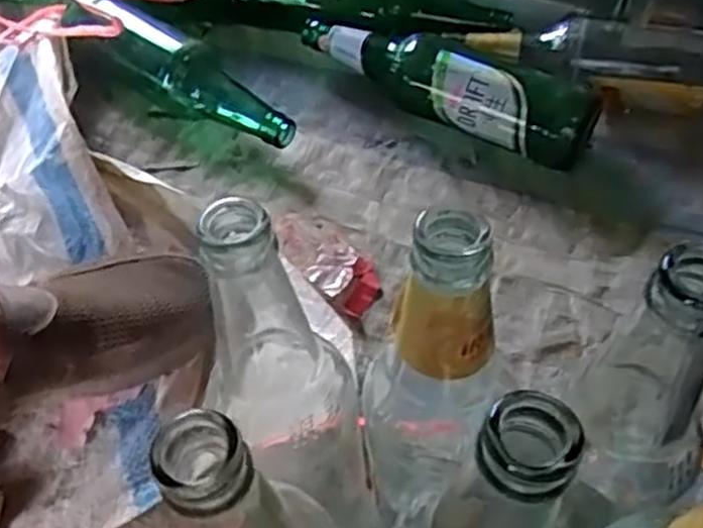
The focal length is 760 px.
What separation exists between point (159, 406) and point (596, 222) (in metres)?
0.371

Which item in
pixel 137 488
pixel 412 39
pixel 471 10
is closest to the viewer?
pixel 137 488

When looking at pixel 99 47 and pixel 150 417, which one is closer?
pixel 150 417

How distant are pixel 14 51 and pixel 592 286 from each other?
54.3 cm

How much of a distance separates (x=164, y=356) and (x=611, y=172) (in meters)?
0.396

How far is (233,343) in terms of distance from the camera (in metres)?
0.298

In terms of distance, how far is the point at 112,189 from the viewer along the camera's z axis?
24.64 inches

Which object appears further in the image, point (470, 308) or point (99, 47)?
point (99, 47)

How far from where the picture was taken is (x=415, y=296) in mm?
268

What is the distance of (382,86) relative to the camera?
68.5 centimetres

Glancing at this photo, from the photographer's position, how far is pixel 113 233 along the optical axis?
0.596m

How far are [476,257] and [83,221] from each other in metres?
0.433

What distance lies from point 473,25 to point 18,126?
41.9cm

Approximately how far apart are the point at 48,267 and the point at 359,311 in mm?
246

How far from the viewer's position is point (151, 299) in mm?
521

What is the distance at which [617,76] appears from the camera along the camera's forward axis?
0.670m

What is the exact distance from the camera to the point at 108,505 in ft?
1.488

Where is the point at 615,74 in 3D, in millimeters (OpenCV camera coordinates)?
(230, -166, 680)

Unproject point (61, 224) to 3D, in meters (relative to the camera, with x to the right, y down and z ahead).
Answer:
(-0.233, -0.032, 0.600)

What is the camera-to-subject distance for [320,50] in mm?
718

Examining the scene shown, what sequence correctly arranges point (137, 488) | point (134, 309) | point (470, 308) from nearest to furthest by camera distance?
point (470, 308)
point (137, 488)
point (134, 309)

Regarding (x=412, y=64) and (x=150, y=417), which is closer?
(x=150, y=417)

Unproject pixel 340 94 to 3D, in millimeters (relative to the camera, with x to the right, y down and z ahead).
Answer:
(-11, -158, 713)
